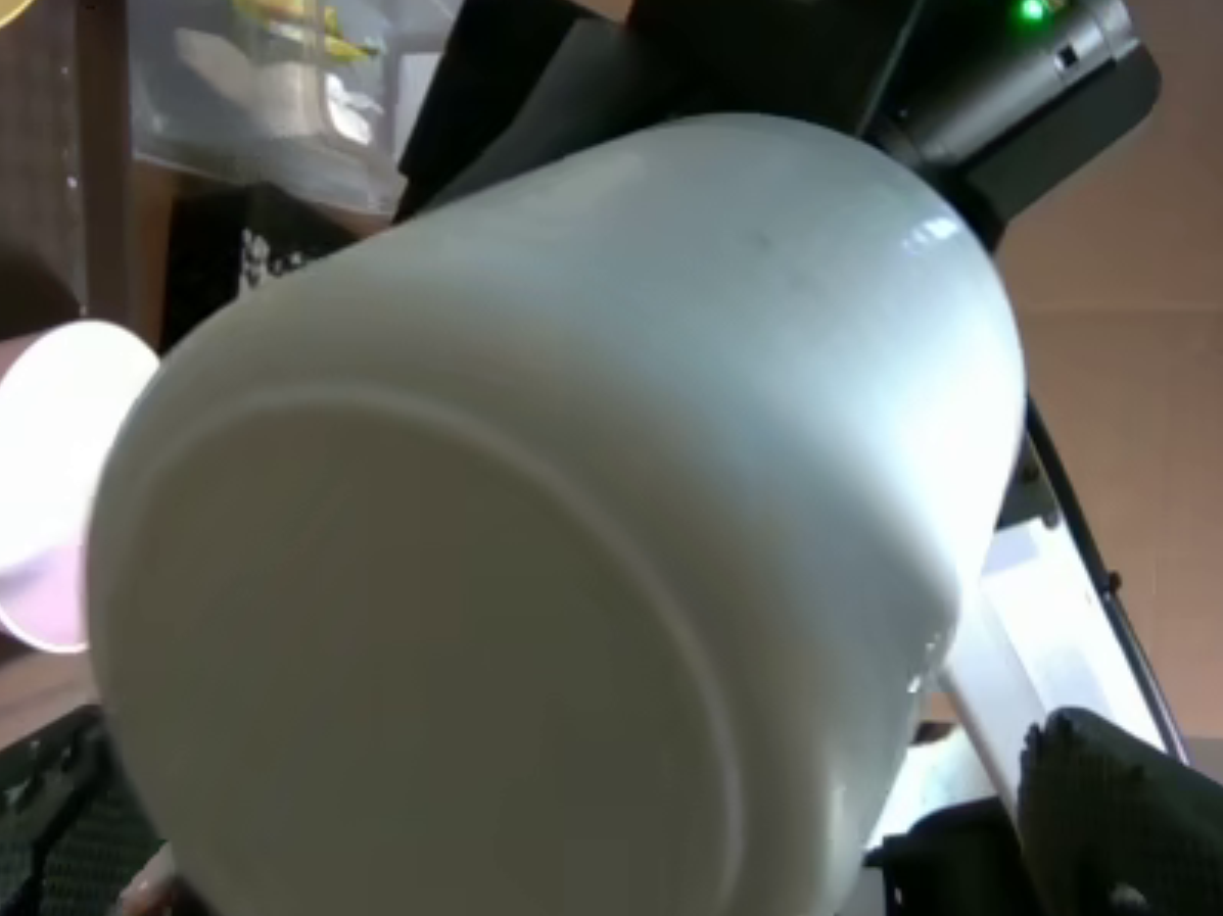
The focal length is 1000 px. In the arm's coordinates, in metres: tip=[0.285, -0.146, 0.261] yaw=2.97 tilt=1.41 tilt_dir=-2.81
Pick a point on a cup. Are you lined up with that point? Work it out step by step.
Cup: at (565, 534)
Spot straight below the gripper: left of the picture
Offset right in the picture ≈ -0.038 m (measured in the arm's xy plane; from this camera angle, the point appears right of the landing spot)
Offset up in the picture ≈ 0.026 m
Picture right, in the arm's axes = (cos(yaw), sin(yaw)) = (cos(2.97), sin(2.97)) = (-0.985, 0.171)
Picture up, in the arm's axes = (-sin(yaw), cos(yaw)) = (-0.171, -0.985)
Move = offset right · picture right + offset up · picture up = -0.038 · (-0.985, 0.171) + 0.026 · (-0.171, -0.985) = (0.033, -0.032) m
Goal = tip + move = (0.285, -0.146) + (0.033, -0.032) = (0.318, -0.178) m
Length of the move = √(0.033² + (-0.032)²) = 0.046 m
Lined up (within 0.02 m)? 0.046 ≥ 0.02, so no
